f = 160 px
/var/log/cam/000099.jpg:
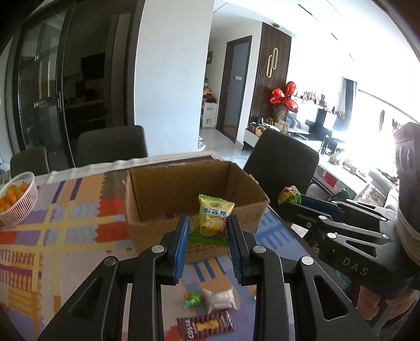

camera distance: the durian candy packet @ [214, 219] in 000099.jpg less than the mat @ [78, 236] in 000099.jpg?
Yes.
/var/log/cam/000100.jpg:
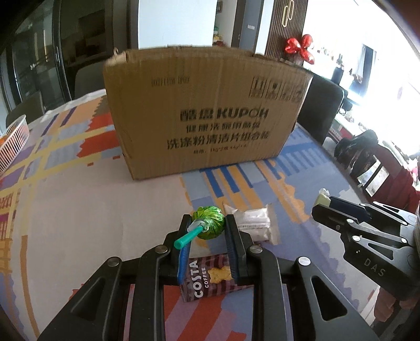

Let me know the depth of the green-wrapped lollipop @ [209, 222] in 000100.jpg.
The picture puts the green-wrapped lollipop @ [209, 222] in 000100.jpg at a depth of 10.8 centimeters.
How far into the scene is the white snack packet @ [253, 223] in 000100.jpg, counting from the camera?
The white snack packet @ [253, 223] in 000100.jpg is at a depth of 15.5 centimeters.
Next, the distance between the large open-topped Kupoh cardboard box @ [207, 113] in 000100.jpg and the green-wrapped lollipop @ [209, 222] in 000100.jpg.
Measured in 3D, the distance from the large open-topped Kupoh cardboard box @ [207, 113] in 000100.jpg to the green-wrapped lollipop @ [209, 222] in 000100.jpg is 10.8 centimeters.
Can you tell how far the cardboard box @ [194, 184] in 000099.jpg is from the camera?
The cardboard box @ [194, 184] in 000099.jpg sits 37.1 centimeters from the camera.
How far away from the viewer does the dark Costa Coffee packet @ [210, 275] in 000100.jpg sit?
Looking through the camera, the dark Costa Coffee packet @ [210, 275] in 000100.jpg is about 13.6 centimeters away.
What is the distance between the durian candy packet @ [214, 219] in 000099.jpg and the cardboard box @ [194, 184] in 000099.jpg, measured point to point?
In the real scene, the durian candy packet @ [214, 219] in 000099.jpg and the cardboard box @ [194, 184] in 000099.jpg are separated by 25.4 centimeters, point to point.
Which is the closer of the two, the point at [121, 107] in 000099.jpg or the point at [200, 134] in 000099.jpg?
Of the point at [121, 107] in 000099.jpg and the point at [200, 134] in 000099.jpg, the lower depth value goes to the point at [121, 107] in 000099.jpg.
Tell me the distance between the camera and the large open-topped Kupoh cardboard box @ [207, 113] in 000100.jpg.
The camera sees the large open-topped Kupoh cardboard box @ [207, 113] in 000100.jpg at a depth of 15.5 centimeters.
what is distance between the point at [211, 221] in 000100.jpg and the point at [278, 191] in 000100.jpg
The actual distance between the point at [211, 221] in 000100.jpg and the point at [278, 191] in 000100.jpg is close to 14.7 centimeters.
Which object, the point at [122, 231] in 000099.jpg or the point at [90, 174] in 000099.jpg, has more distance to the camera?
Comparing how far the point at [122, 231] in 000099.jpg and the point at [90, 174] in 000099.jpg are from the camera, the farther is the point at [90, 174] in 000099.jpg.
